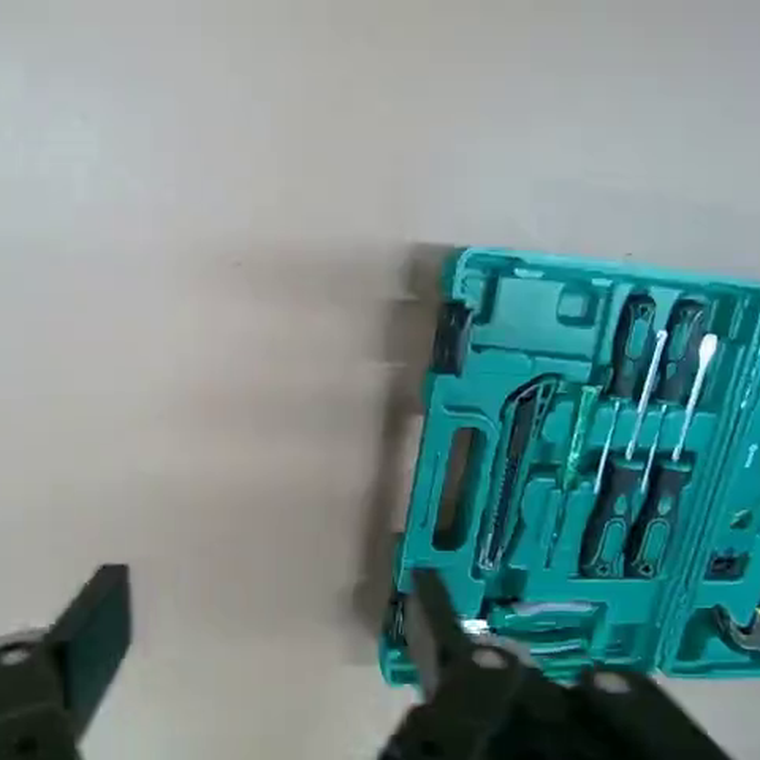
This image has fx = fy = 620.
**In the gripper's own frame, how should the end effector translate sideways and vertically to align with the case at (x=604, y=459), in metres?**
0.238 right; 0.046 down

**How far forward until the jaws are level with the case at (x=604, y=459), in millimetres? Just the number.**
325

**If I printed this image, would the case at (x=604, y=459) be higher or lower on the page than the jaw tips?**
higher

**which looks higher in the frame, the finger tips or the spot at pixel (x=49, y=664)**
the finger tips

